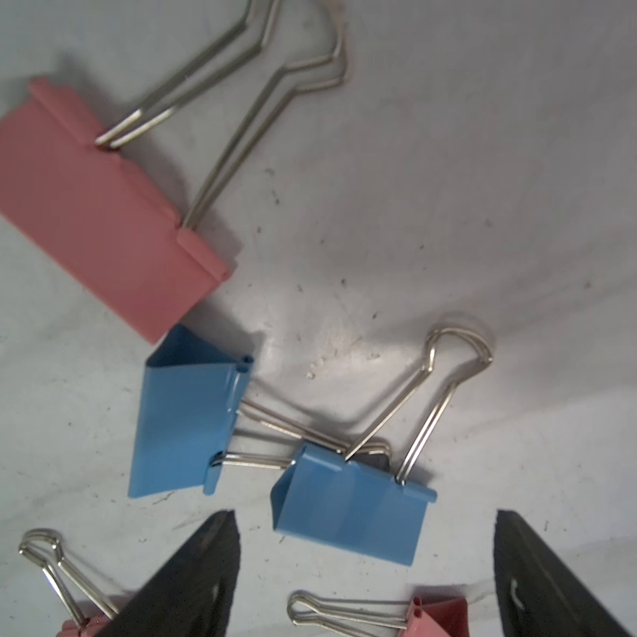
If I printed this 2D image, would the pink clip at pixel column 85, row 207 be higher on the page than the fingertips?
Yes.
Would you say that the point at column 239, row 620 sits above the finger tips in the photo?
No.
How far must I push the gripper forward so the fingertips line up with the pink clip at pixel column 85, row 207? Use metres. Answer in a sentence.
The approach-axis offset between the TCP and the pink clip at pixel column 85, row 207 is 0.021 m.
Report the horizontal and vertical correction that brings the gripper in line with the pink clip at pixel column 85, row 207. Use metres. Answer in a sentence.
To point right at the pink clip at pixel column 85, row 207, I need to shift 0.064 m to the left and 0.073 m up.
